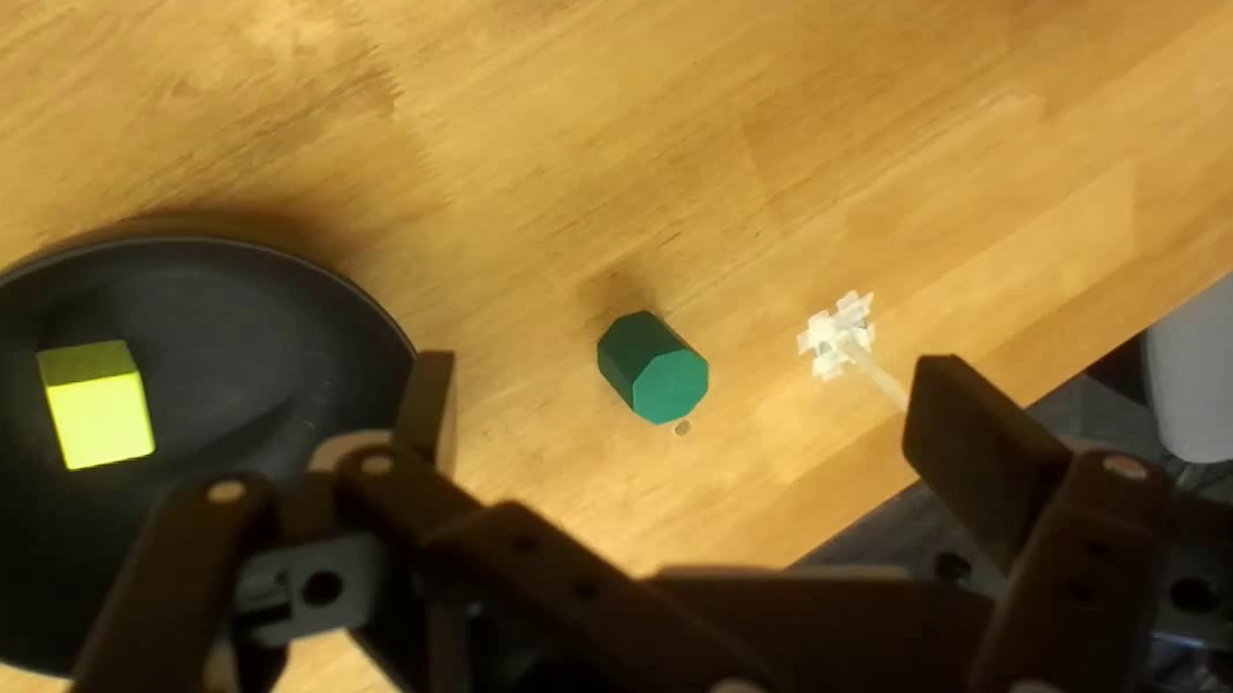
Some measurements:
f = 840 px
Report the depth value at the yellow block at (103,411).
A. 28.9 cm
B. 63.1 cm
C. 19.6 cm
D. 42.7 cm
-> A.
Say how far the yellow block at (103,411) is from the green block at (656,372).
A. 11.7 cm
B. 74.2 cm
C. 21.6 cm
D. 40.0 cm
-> C.
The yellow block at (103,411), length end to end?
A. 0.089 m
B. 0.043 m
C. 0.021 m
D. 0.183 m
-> B.
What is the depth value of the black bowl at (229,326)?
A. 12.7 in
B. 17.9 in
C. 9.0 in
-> A.
